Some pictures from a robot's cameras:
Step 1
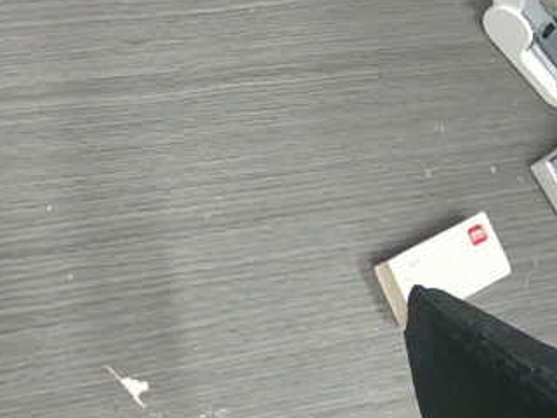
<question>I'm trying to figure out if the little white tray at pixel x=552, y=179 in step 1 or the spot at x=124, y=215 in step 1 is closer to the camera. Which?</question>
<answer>the spot at x=124, y=215 in step 1</answer>
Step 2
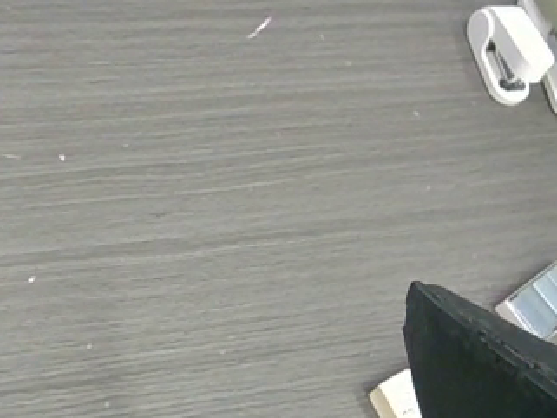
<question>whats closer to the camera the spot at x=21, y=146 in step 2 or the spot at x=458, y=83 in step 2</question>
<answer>the spot at x=21, y=146 in step 2</answer>
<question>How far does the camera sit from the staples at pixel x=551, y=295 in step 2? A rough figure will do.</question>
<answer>around 0.45 meters</answer>
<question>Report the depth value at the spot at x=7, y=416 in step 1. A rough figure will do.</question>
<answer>around 0.29 meters</answer>
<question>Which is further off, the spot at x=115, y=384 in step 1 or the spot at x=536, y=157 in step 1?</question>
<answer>the spot at x=536, y=157 in step 1</answer>
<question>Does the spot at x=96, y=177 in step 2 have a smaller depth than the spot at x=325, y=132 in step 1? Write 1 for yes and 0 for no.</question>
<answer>0</answer>
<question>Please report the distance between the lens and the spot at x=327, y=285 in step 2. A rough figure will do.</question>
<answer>around 0.42 meters</answer>
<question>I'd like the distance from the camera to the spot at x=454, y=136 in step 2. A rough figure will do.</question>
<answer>around 0.49 meters</answer>
